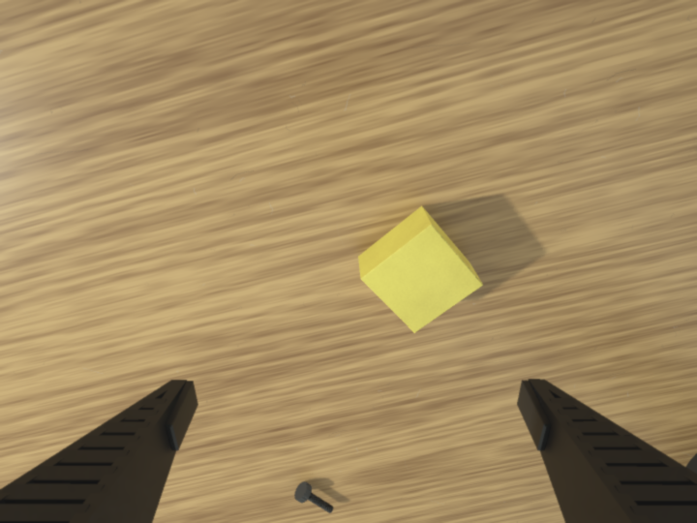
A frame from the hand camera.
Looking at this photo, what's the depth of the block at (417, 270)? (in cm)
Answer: 23.6 cm
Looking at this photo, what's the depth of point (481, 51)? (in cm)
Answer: 21.5 cm
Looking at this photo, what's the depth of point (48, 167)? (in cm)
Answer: 23.4 cm
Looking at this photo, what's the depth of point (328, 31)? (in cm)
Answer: 21.0 cm
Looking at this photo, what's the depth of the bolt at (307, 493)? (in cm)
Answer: 33.9 cm
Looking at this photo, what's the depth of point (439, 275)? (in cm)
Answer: 23.8 cm
